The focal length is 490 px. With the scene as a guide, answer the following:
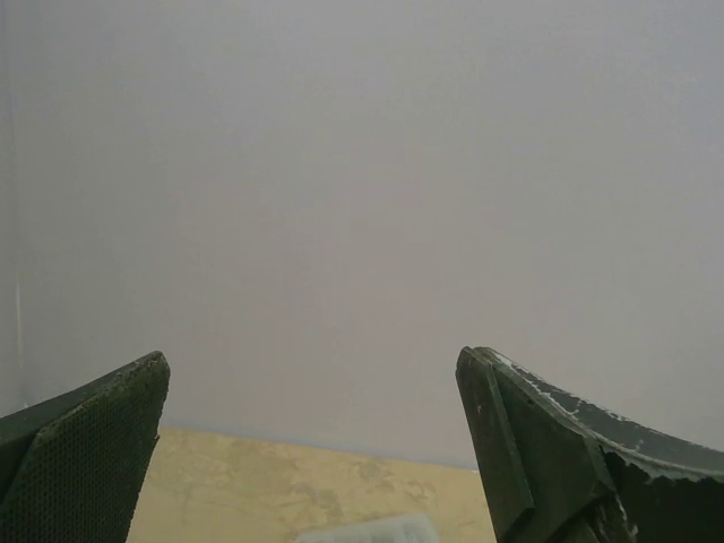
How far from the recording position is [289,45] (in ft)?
1.689

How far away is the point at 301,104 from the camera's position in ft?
1.787

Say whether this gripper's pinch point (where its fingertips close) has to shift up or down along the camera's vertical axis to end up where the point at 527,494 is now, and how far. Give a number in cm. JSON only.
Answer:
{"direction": "down", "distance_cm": 2.1}

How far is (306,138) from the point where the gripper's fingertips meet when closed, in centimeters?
45.5

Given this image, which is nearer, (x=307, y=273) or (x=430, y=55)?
(x=430, y=55)

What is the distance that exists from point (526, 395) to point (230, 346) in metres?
0.637

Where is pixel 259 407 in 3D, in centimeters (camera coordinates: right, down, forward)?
(-16.2, 21.4, 75.7)

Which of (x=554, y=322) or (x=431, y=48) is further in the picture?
(x=554, y=322)

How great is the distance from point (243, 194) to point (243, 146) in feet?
0.190

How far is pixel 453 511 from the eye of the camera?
2.537ft

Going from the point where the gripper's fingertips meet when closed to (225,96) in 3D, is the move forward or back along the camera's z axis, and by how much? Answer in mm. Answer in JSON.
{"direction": "forward", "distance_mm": 384}

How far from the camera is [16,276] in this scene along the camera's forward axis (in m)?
0.608

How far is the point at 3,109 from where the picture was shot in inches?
19.76

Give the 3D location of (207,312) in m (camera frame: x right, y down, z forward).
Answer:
(-0.214, 0.057, 0.664)

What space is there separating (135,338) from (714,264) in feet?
2.719

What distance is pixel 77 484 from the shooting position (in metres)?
0.090

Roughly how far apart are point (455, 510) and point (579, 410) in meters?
0.770

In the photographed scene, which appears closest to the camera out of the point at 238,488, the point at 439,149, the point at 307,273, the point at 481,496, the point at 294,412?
the point at 439,149

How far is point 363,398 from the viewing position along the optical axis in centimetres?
76.5

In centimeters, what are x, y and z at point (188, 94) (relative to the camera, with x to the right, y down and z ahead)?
(-19.1, -19.4, 52.7)

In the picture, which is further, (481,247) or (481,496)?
(481,496)

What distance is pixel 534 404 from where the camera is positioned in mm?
100

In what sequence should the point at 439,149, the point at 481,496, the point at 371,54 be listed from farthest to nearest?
the point at 481,496
the point at 439,149
the point at 371,54

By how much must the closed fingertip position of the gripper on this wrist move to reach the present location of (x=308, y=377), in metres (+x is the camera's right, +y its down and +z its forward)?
(-0.070, 0.135, 0.587)

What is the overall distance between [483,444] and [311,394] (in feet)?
2.131

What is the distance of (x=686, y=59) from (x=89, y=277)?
0.770m

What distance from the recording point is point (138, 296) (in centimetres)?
64.3
